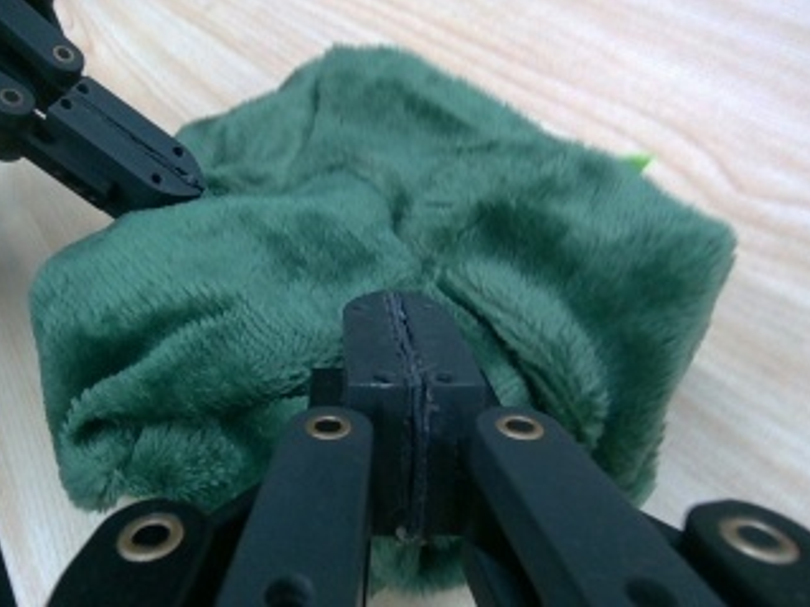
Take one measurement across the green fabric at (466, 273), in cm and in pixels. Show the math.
Physical size: about 13.6 cm
Endpoints: (36, 282), (726, 269)
Apparent size = sqrt((726 - 36)^2 + (282 - 269)^2) = 690 px
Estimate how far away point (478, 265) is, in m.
0.116
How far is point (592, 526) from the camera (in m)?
0.051
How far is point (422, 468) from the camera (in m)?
0.076
